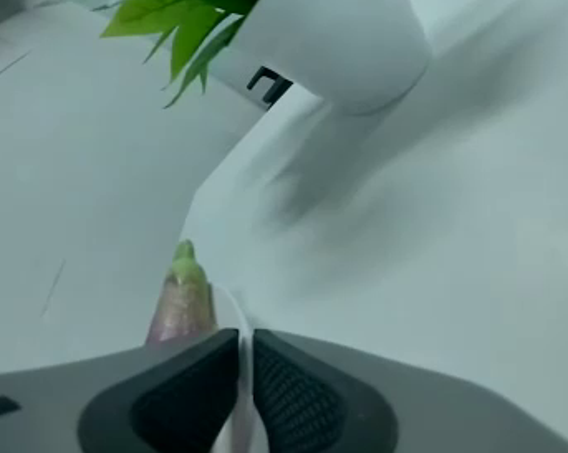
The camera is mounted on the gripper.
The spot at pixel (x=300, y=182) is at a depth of 19 cm.
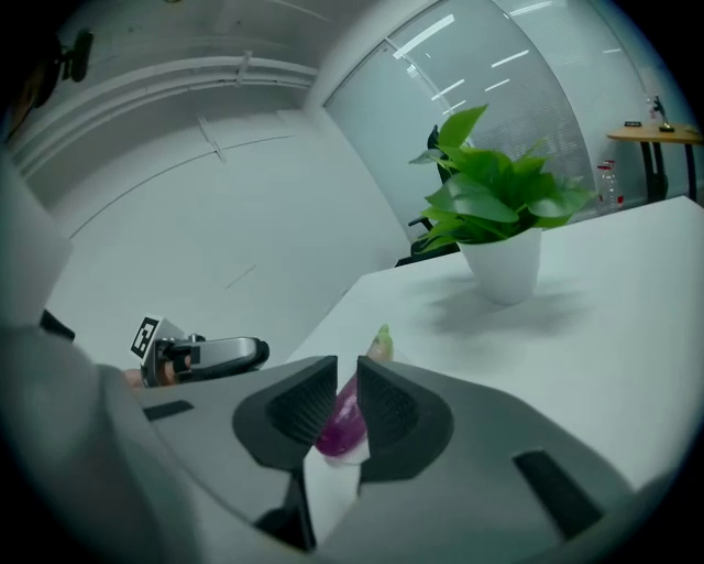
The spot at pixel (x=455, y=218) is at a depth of 16 cm.
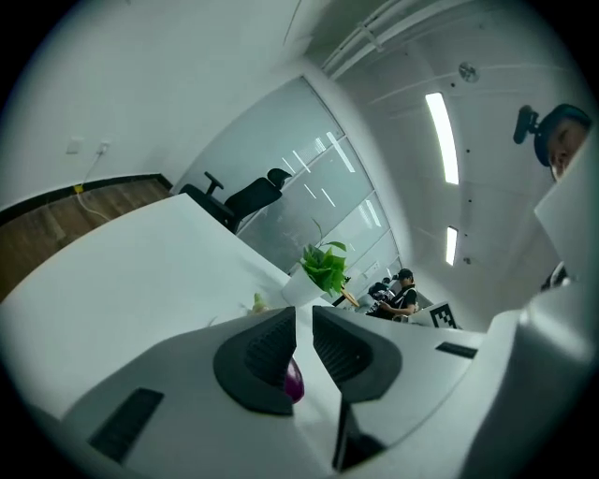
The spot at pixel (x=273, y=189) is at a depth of 125 cm.
